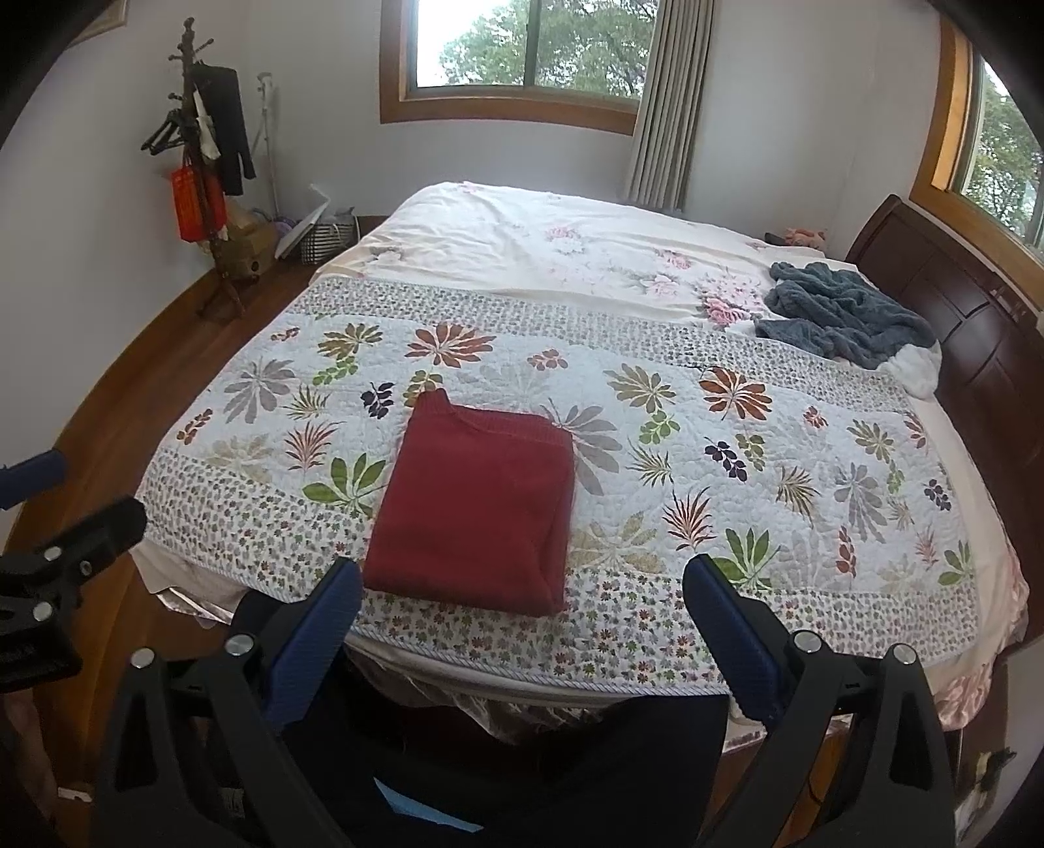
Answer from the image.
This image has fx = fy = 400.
Hey, quick question: would the red garment near [473, 519] be too wide for the gripper if the fingers open to 5 in? (yes/no) yes
Relative to where the red garment near [473, 519] is, is the grey-blue cloth near [835, 316] farther from the lens or closer to it? farther
The grey-blue cloth near [835, 316] is fixed in place; which horizontal direction should the red garment near [473, 519] be shifted to reach it? right
vertically in the picture, does the grey-blue cloth near [835, 316] go down or up to reach the red garment near [473, 519]? down
